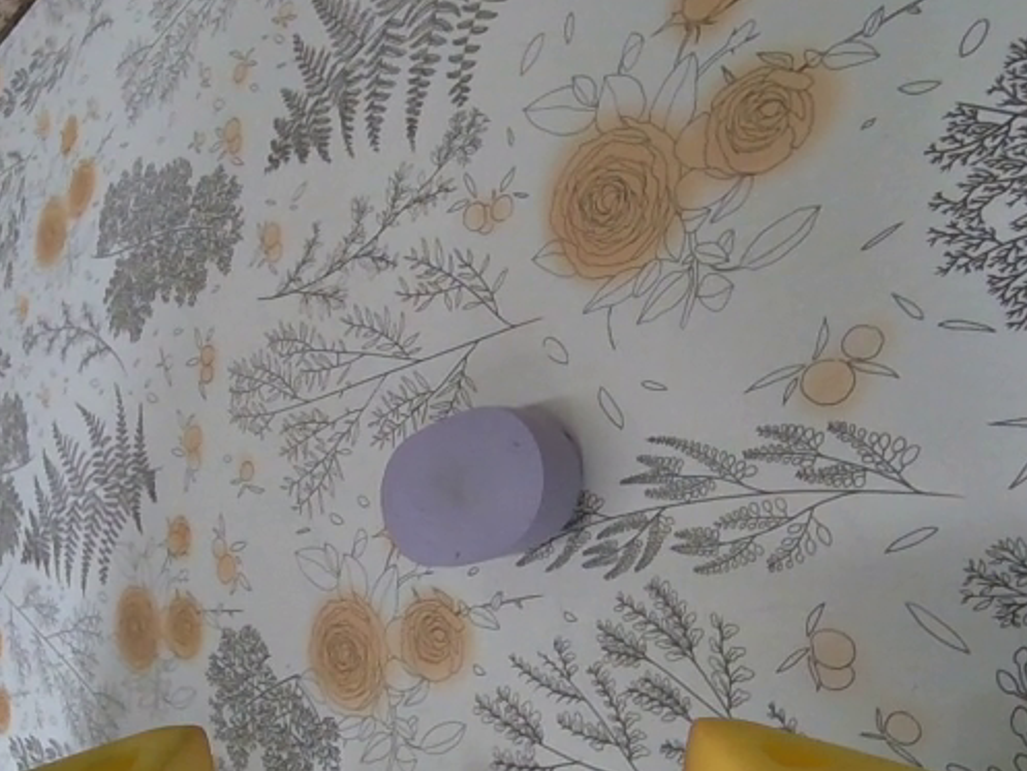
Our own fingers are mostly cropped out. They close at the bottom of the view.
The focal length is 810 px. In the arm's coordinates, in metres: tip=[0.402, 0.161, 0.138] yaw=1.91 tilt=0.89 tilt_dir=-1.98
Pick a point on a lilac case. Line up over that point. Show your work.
Lilac case: pixel (476, 486)
Where the gripper would land: (807, 652)
Error right in the image ≈ -0.072 m
Error up in the image ≈ 0.041 m
Image right, in the arm's axes = (cos(yaw), sin(yaw)) = (cos(1.91), sin(1.91)) = (-0.333, 0.943)
Image up, in the arm's axes = (-sin(yaw), cos(yaw)) = (-0.943, -0.333)
Move = error right · image right + error up · image up = -0.072 · (-0.333, 0.943) + 0.041 · (-0.943, -0.333) = (-0.015, -0.082) m
Target = tip + move = (0.402, 0.161) + (-0.015, -0.082) = (0.387, 0.079) m
Distance to move = √((-0.015)² + (-0.082)²) = 0.083 m
Already lined up (within 0.02 m)? 0.083 ≥ 0.02, so no
